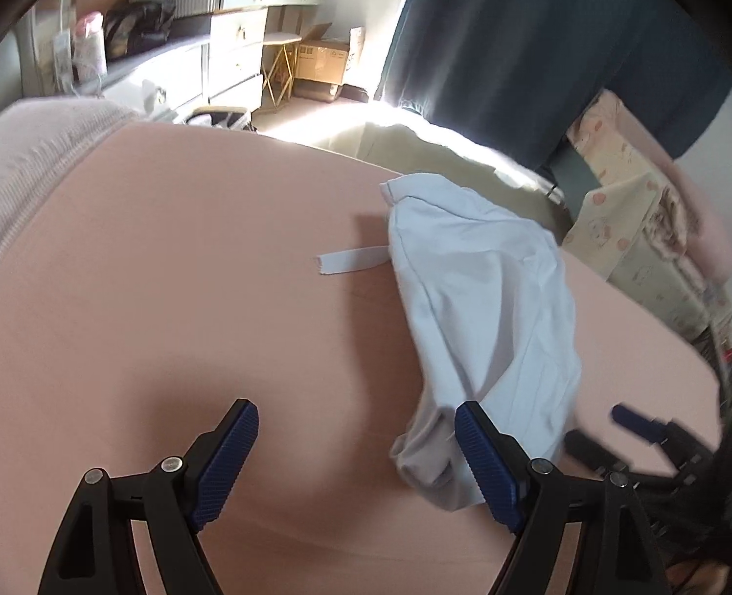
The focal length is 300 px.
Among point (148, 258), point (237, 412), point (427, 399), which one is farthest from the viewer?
point (148, 258)

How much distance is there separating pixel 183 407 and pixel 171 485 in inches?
4.25

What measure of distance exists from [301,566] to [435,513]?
8.9 cm

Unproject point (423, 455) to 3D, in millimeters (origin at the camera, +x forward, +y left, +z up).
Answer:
(114, -26, -67)

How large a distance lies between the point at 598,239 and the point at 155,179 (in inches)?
52.39

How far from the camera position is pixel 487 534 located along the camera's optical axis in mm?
144

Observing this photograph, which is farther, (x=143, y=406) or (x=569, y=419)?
(x=569, y=419)

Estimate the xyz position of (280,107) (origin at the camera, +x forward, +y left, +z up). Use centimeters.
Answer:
(119.0, 39.6, 91.7)

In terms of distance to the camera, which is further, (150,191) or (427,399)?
(150,191)

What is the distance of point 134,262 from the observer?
180 mm

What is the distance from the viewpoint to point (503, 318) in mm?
150

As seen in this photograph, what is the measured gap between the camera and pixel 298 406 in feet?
0.542

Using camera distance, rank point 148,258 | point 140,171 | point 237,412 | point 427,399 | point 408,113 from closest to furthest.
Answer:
point 237,412 < point 427,399 < point 148,258 < point 140,171 < point 408,113

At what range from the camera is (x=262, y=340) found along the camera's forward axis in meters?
0.180

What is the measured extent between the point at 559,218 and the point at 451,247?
165.2 cm

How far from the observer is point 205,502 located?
5.8cm

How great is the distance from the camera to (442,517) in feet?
0.483

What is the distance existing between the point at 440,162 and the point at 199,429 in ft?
4.825

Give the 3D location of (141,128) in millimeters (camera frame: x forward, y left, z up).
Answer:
(261, 285, 228)

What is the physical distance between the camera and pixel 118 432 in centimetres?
12.4

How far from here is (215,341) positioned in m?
0.171

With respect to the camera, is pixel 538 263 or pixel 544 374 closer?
pixel 544 374

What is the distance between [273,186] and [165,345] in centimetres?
16.5
